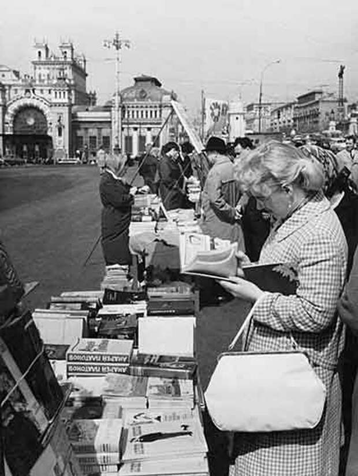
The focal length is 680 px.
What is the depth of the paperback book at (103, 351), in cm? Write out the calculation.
Endpoints: (67, 350), (132, 352)
Physical span: about 31.4 cm
Span in pixels = sqrt((132 - 67)^2 + (352 - 350)^2) = 65 px
Distance from the camera = focal length * physical span / span in pixels = 680 * 31.4 / 65 = 328.5 cm
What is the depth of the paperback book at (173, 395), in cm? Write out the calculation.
Endpoints: (146, 393), (194, 393)
Physical span: about 21.7 cm
Span in pixels = 194 - 146 = 48 px
Distance from the camera = focal length * physical span / span in pixels = 680 * 21.7 / 48 = 307.4 cm
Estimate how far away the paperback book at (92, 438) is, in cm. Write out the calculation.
Endpoints: (68, 435), (121, 434)
Physical span: about 19.9 cm
Span in pixels = sqrt((121 - 68)^2 + (435 - 434)^2) = 53 px
Distance from the camera = focal length * physical span / span in pixels = 680 * 19.9 / 53 = 255.3 cm
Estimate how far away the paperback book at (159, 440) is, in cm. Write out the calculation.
Endpoints: (122, 454), (207, 445)
Physical span: about 33.1 cm
Span in pixels = sqrt((207 - 122)^2 + (454 - 445)^2) = 85 px
Distance from the camera = focal length * physical span / span in pixels = 680 * 33.1 / 85 = 264.8 cm
